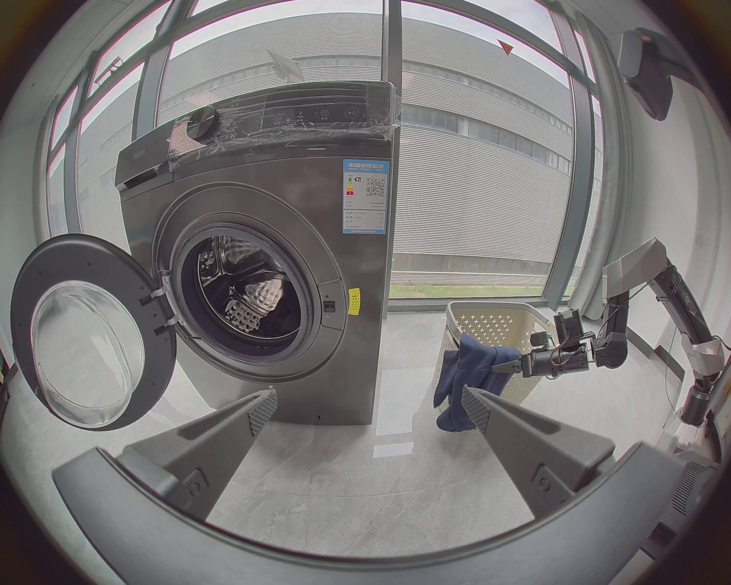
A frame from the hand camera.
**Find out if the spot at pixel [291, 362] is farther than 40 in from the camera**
no

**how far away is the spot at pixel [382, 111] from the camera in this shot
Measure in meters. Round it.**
About 0.21 m from the camera.

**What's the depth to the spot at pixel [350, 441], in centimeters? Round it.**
The camera is 52 cm from the spot at pixel [350, 441].

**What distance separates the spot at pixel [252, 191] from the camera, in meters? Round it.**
About 0.26 m.

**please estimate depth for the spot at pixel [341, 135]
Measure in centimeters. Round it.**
Roughly 23 cm.

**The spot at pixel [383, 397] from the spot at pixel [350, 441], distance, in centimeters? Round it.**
Roughly 21 cm.

